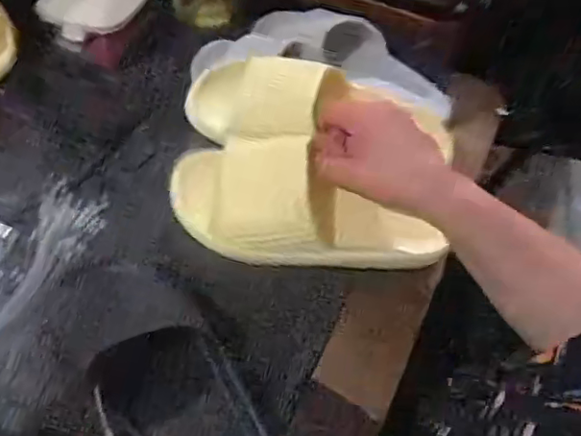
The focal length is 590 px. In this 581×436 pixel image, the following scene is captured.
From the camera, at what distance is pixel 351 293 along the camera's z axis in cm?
52.8

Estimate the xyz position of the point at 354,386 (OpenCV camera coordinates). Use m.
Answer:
(0.053, 0.139, 0.485)

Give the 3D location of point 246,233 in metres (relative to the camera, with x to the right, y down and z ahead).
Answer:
(-0.037, 0.013, 0.494)

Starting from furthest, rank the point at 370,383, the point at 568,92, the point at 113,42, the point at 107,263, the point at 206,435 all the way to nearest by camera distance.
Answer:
1. the point at 568,92
2. the point at 113,42
3. the point at 107,263
4. the point at 370,383
5. the point at 206,435

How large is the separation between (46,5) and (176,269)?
1.237 ft

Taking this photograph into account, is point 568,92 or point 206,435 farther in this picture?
point 568,92

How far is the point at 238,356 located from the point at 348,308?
0.106m

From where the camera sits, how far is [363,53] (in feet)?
2.237

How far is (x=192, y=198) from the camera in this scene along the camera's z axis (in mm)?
514

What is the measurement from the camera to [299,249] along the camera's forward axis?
494 mm

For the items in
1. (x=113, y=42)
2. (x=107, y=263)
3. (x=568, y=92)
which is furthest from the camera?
(x=568, y=92)

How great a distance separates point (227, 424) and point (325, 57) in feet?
1.385

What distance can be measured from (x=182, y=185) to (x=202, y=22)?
0.312 m

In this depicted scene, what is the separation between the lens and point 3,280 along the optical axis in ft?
1.686

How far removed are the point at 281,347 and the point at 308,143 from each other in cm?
17.4

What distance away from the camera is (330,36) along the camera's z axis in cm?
66.9

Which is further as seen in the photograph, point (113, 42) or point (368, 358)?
point (113, 42)

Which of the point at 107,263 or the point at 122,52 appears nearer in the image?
the point at 107,263

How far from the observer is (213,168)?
522 mm

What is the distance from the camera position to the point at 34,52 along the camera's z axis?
0.656m

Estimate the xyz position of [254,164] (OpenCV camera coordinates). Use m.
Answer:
(-0.031, -0.046, 0.510)

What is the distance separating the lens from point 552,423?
0.288 metres

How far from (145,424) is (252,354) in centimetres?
10.3
